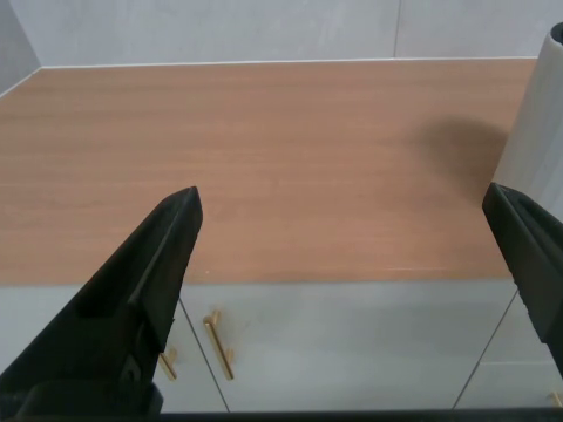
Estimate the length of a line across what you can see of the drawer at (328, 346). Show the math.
Real size ≈ 39.5 cm
Edge pixels: (203, 349), (485, 344)
Size in the image = √((485 − 203)² + (349 − 344)²) = 282 px
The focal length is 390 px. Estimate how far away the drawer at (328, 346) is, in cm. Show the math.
Distance = focal length × real size / size in the image = 390 × 39.5 / 282 = 54.6 cm
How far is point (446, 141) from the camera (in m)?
0.589
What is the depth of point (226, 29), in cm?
80.7
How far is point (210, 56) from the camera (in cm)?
84.3
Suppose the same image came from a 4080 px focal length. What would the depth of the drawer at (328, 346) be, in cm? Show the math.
Distance = focal length × real size / size in the image = 4080 × 39.5 / 282 = 571.5 cm
